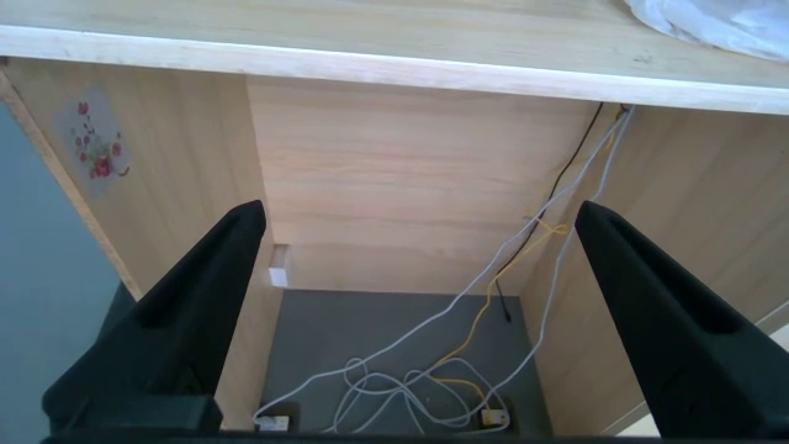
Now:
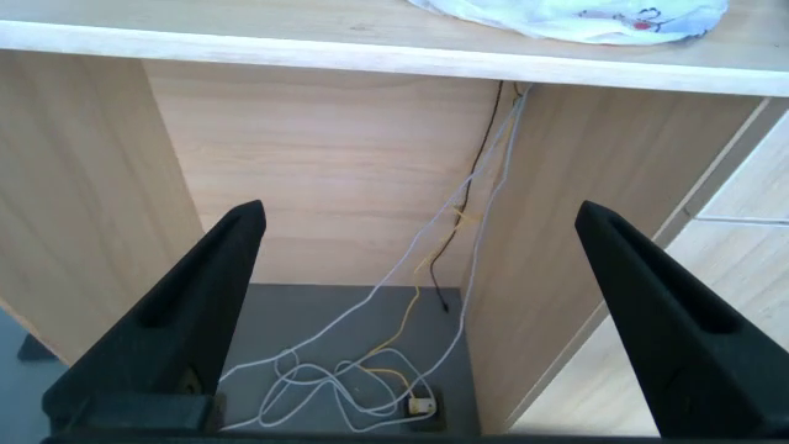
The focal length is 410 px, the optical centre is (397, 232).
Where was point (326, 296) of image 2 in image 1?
[387, 304]
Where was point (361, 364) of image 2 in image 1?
[430, 374]
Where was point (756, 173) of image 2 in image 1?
out of view
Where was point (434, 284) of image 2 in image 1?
[499, 293]
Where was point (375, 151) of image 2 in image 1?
[463, 161]
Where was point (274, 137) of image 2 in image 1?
[364, 146]
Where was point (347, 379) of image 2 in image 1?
[417, 389]
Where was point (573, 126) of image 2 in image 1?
[705, 144]
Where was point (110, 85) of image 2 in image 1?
[224, 94]
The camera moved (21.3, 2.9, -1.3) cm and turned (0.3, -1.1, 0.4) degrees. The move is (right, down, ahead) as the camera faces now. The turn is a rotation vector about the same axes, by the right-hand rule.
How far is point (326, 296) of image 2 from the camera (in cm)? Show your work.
In image 1: (387, 304)
Lens distortion: small
Corrected for the turn = (387, 304) rotated by (-0.3, 1.1, -0.4) degrees = (395, 306)
Disparity in x = 395 - 326 = 69 px
Pixels from centre = 395 - 397 = -2 px
Depth = (focal length · move right - pixels from centre · move ahead) / disparity = (410 · 21.3 - (-2) · (-1.3)) / 69 = (8733 - 2.6) / 69 = 8730.4 / 69 = 126.5 cm
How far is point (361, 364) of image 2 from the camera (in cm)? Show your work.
In image 1: (430, 374)
Lens distortion: small
Corrected for the turn = (430, 374) rotated by (-0.3, 1.1, -0.4) degrees = (439, 376)
Disparity in x = 439 - 361 = 78 px
Pixels from centre = 439 - 397 = 42 px
Depth = (focal length · move right - pixels from centre · move ahead) / disparity = (410 · 21.3 - 42 · (-1.3)) / 78 = (8733 - (-54.6)) / 78 = 8787.6 / 78 = 112.7 cm
